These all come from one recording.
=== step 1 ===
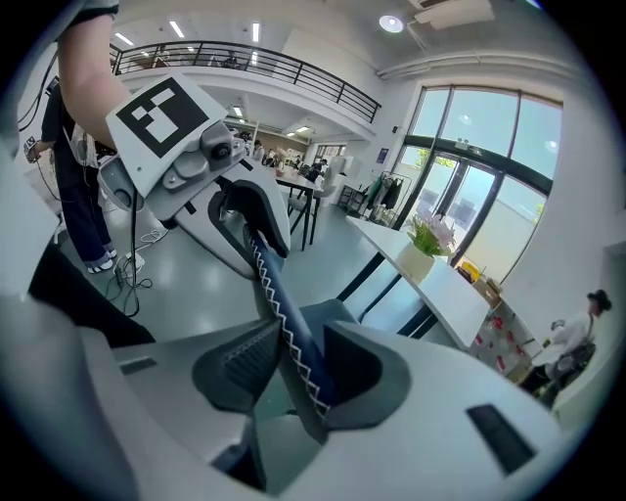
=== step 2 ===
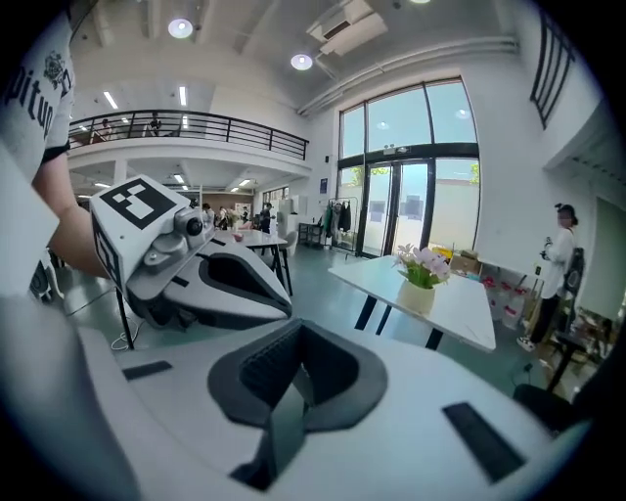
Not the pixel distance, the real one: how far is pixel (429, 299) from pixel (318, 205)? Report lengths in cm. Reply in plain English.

A string stretched from pixel (429, 299) to pixel (318, 205) would measure 422cm.

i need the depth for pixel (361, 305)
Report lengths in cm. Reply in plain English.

The camera's distance to pixel (361, 305) comes out to 169cm.

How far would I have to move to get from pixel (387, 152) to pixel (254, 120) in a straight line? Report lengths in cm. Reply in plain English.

The distance separating pixel (387, 152) and pixel (254, 120) is roughly 360cm.

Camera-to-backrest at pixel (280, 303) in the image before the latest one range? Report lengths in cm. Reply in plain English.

The image puts the backrest at pixel (280, 303) in the image before the latest one at a depth of 10cm.

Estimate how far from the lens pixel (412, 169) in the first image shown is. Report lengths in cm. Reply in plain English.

In camera coordinates, pixel (412, 169) in the first image shown has a depth of 288cm.

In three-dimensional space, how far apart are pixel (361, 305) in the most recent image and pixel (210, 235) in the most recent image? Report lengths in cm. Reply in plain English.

A string stretched from pixel (361, 305) in the most recent image to pixel (210, 235) in the most recent image would measure 187cm.

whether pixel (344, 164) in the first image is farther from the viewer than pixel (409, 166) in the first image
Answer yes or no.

yes

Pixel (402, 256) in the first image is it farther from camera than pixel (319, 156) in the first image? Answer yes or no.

no

